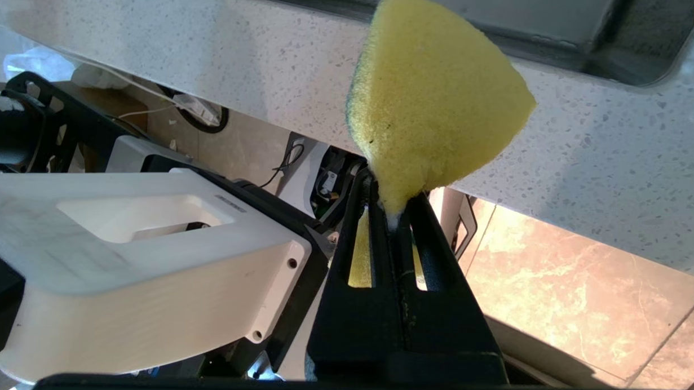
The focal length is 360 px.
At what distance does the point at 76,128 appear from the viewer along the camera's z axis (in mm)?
487

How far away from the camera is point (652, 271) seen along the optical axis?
3.410 feet

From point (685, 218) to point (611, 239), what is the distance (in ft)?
0.136

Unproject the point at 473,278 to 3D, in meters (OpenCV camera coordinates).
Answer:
(0.436, 0.287, 1.255)

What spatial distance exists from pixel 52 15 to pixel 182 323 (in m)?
0.394

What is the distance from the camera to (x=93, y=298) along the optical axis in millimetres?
192

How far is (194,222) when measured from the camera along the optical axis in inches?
15.69

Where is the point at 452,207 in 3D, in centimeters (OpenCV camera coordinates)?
(28.1, 3.2, 96.9)

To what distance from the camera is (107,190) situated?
0.304m

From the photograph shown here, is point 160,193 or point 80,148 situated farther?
point 80,148

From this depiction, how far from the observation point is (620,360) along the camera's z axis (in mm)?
1120

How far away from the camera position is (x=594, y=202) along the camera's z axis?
0.803ft

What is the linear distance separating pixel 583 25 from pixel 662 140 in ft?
0.746

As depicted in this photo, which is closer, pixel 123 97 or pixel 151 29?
pixel 151 29

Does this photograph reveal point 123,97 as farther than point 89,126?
Yes

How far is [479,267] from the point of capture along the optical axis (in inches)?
48.85

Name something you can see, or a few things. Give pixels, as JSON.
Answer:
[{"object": "sponge", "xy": [434, 103]}]

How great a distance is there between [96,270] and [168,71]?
23.5 cm
